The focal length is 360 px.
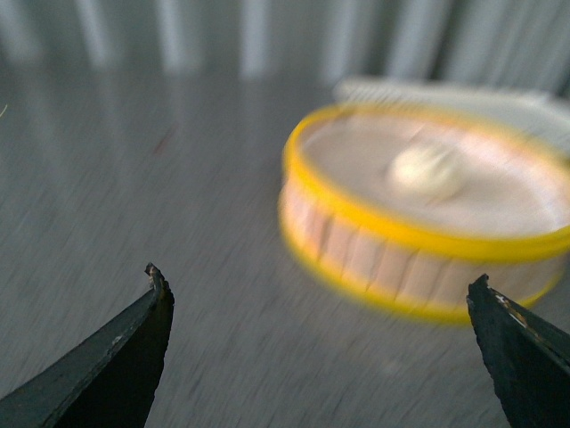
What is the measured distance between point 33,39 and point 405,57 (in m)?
0.699

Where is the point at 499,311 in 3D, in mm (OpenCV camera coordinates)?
(52, 22, 86)

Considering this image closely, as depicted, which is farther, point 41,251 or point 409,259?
point 41,251

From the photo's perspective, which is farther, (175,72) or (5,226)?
(175,72)

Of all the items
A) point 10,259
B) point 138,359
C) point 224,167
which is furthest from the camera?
point 224,167

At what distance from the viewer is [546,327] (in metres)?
0.078

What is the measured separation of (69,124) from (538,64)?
807 mm

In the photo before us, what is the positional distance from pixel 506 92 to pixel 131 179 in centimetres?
72.6

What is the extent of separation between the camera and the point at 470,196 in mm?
273

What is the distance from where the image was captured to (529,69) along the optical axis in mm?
681

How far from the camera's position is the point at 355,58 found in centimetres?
68.2

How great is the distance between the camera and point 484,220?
0.252 metres

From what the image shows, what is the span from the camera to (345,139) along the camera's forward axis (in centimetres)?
31.5

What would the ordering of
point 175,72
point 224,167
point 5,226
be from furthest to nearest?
1. point 175,72
2. point 224,167
3. point 5,226

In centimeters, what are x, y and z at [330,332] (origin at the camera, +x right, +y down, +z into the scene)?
(2.8, 6.9, 21.6)

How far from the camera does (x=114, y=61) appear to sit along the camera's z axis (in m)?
0.662

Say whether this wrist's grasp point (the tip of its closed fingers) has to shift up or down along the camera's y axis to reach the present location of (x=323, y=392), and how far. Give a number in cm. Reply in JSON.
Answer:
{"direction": "down", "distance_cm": 7.1}

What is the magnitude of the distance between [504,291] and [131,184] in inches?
12.26

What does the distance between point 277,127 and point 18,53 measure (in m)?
0.566

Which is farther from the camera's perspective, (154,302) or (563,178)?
(563,178)

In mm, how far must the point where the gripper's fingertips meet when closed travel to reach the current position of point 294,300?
135

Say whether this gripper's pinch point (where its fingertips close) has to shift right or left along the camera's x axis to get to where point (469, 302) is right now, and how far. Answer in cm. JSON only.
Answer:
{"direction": "right", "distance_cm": 4.4}

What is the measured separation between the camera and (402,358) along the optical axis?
0.672ft

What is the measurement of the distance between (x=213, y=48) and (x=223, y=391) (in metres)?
0.637

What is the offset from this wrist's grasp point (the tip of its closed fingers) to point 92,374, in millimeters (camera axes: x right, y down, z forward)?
(-44, 7, -37)

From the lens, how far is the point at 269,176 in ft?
1.178

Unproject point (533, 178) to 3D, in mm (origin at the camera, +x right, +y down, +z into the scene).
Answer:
(200, -33, 283)
